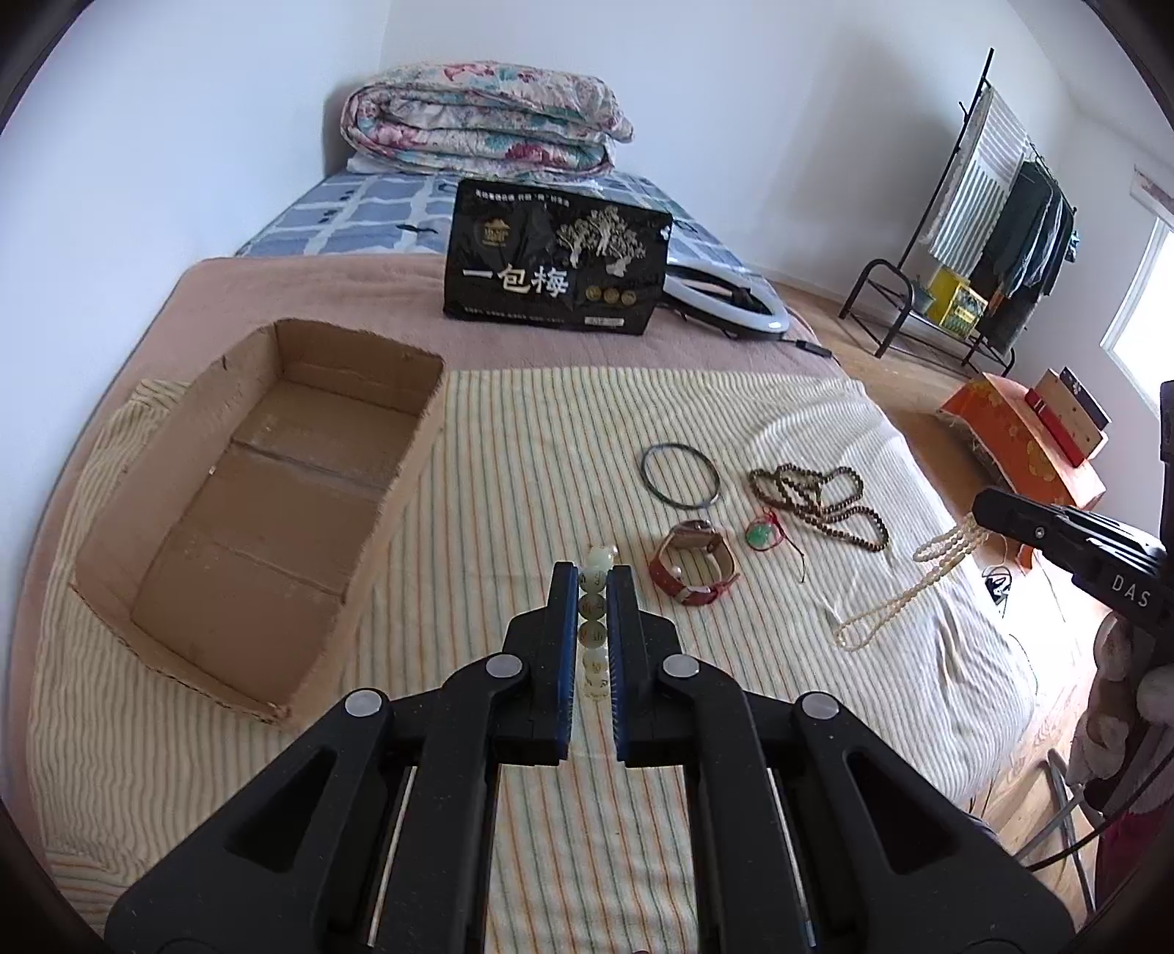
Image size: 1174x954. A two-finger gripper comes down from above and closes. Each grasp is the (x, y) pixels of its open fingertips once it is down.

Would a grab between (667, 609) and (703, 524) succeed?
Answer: Yes

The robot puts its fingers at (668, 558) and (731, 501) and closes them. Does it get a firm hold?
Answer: No

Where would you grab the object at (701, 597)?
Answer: [[650, 531], [736, 603]]

